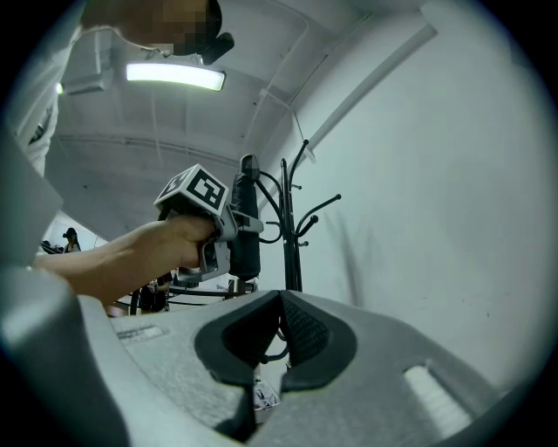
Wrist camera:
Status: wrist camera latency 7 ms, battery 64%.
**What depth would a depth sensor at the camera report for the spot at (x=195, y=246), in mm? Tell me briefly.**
About 167 mm.

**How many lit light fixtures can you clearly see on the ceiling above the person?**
There is one clearly lit long light fixture.

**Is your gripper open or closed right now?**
It's open.

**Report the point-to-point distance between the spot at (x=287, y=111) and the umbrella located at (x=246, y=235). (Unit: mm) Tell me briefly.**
roughly 2021 mm

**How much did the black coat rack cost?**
I can't tell what the coat rack cost from this photo.

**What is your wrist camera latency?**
7 ms.

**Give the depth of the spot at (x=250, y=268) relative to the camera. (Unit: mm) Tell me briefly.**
Somewhere near 250 mm.

